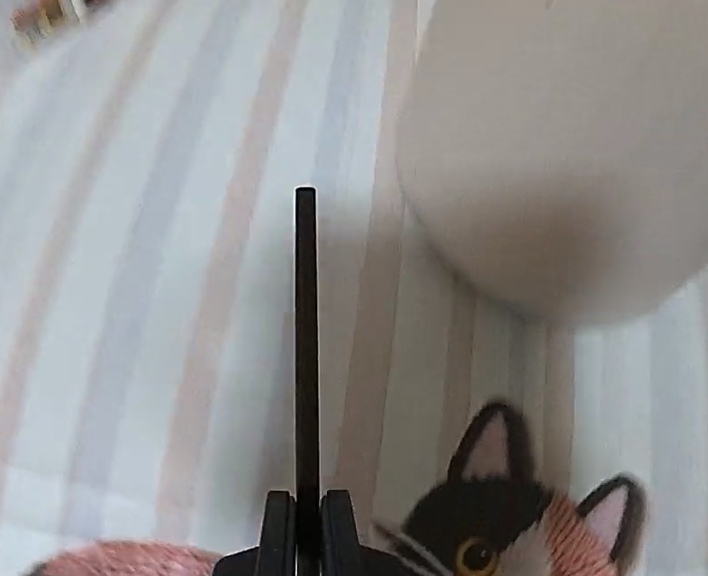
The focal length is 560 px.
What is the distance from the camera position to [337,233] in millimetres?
240

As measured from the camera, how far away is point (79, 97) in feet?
0.855

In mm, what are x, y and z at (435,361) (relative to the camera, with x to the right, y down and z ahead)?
(33, 29, 221)

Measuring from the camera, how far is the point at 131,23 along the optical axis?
0.945ft

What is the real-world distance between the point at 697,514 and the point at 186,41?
358 mm

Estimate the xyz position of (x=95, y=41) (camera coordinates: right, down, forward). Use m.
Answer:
(-0.147, -0.152, 0.280)

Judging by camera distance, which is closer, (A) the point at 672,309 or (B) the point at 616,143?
(B) the point at 616,143

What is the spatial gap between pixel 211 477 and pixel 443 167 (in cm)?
14.6

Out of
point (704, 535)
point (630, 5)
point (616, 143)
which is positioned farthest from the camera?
point (704, 535)

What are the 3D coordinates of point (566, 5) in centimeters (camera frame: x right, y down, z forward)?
(5.4, -7.3, 12.1)

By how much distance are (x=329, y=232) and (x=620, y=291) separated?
0.124 m

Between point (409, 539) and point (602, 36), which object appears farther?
point (409, 539)

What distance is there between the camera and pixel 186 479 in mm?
190

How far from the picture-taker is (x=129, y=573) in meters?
0.172

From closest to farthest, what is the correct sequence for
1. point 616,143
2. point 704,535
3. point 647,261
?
point 616,143, point 647,261, point 704,535

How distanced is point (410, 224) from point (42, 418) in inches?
6.97

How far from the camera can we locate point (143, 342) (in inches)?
8.26

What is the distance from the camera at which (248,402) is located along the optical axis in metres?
0.205

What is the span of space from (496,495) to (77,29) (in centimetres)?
33.9

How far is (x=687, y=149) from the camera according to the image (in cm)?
12.9

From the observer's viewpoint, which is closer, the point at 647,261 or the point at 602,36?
the point at 602,36

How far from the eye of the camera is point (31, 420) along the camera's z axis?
19.0 centimetres

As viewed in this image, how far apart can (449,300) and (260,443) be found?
9.8cm
